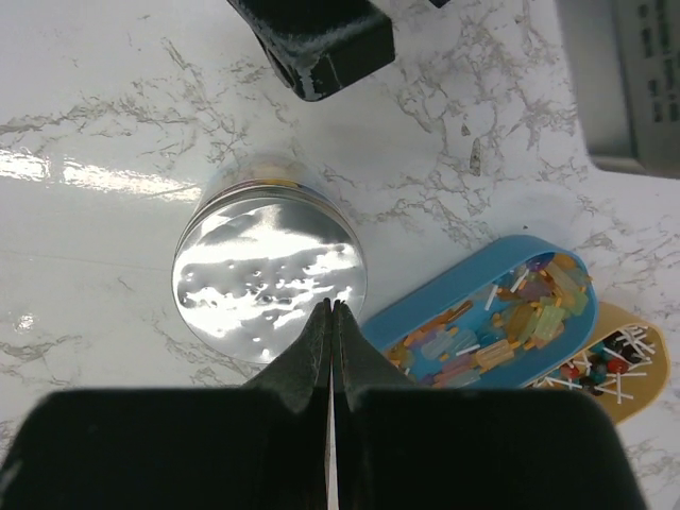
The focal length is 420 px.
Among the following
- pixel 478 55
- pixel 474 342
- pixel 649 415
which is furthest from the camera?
pixel 649 415

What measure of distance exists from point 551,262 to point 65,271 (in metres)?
0.333

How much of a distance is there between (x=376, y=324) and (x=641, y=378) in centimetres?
24.5

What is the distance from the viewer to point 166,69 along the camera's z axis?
0.772 ft

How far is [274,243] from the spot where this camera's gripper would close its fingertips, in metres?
0.039

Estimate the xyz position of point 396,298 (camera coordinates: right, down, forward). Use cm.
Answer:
(4.5, 3.2, 31.9)

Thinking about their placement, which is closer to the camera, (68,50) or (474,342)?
(68,50)

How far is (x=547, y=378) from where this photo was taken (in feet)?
1.171

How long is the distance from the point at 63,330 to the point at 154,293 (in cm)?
6.6

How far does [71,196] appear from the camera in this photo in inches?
9.83

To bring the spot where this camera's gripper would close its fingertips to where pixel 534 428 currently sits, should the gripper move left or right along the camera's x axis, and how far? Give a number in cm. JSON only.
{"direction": "right", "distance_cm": 1.7}

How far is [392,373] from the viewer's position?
0.084 metres

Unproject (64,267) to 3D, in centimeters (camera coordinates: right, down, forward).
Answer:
(-17.6, 0.7, 26.4)

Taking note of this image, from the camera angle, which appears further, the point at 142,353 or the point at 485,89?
the point at 142,353

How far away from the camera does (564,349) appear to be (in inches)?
12.56

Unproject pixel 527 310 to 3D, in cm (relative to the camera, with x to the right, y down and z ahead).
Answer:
(14.8, 4.3, 32.3)

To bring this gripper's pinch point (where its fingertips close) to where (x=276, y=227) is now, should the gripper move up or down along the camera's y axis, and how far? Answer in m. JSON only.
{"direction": "up", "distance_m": 0.032}

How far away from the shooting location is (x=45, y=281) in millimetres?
265

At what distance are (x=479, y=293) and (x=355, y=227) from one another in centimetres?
10.4

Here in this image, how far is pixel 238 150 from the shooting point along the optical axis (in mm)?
259

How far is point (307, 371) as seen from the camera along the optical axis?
0.280 feet

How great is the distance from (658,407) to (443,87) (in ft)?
1.337

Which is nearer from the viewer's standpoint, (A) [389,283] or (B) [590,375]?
(A) [389,283]

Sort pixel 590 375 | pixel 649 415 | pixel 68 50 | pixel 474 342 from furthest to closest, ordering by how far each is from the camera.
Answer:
pixel 649 415 → pixel 590 375 → pixel 474 342 → pixel 68 50

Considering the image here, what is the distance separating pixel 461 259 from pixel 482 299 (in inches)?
1.31

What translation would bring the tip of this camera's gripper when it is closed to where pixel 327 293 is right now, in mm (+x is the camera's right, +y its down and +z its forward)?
(-3, -4, 31)

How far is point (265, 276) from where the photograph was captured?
0.172m
